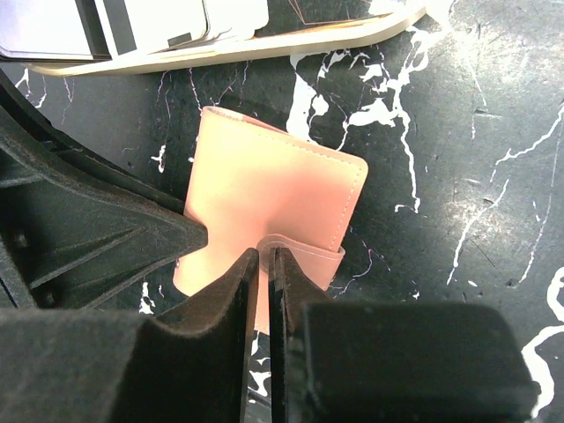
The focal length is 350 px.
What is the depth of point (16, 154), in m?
0.105
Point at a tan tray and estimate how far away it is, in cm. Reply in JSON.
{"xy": [373, 31], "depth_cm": 9.8}
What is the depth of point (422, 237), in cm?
15.9
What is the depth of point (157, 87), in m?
0.175
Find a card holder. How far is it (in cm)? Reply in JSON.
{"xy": [267, 189], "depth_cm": 15.5}
